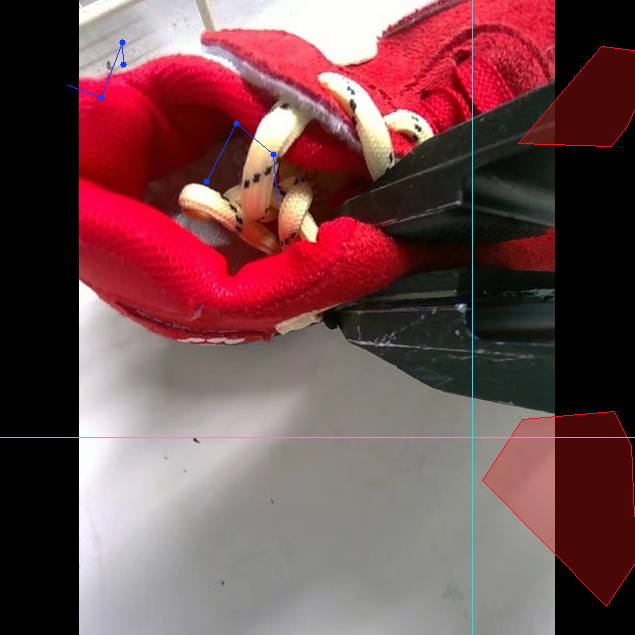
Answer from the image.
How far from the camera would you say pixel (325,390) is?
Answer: roughly 3.8 in
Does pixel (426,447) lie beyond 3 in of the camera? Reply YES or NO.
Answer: YES
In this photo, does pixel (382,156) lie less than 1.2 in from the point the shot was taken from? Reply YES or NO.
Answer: NO
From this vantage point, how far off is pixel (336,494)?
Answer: roughly 3.6 in
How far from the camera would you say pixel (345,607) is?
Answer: roughly 3.2 in
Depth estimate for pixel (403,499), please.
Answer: roughly 3.5 in
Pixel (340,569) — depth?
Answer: roughly 3.3 in
